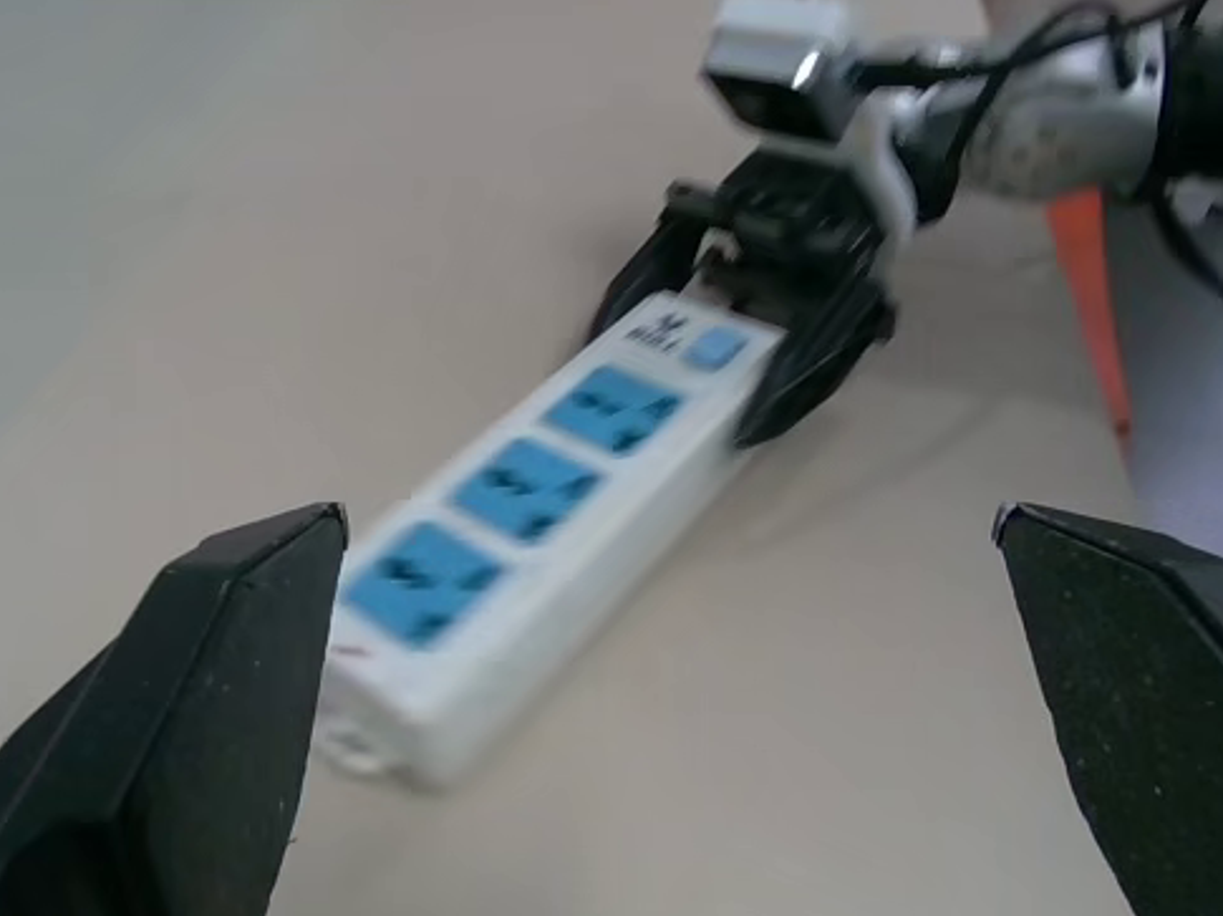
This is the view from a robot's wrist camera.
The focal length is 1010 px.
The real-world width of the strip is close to 6.4 cm.
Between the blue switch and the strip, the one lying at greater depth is the blue switch.
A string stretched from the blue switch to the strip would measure 9.4 cm.
